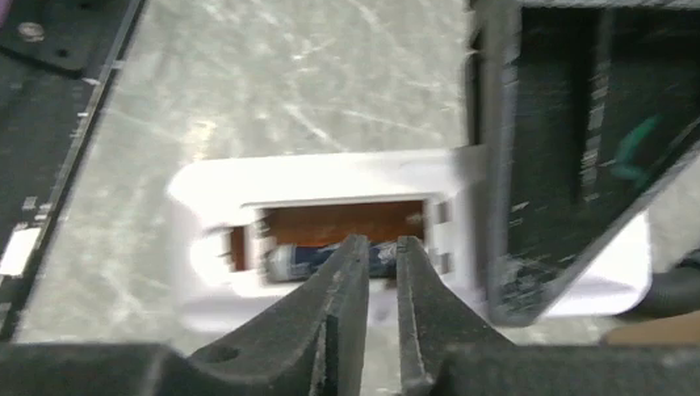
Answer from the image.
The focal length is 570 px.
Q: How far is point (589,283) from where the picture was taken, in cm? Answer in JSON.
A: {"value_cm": 14.7}
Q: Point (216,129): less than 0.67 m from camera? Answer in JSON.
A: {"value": true}
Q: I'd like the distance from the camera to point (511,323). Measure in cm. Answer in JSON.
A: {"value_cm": 14.1}
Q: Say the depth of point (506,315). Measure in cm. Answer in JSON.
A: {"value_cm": 14.0}
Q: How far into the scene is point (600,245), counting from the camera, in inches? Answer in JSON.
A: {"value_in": 5.4}
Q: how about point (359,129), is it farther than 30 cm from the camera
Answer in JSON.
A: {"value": true}
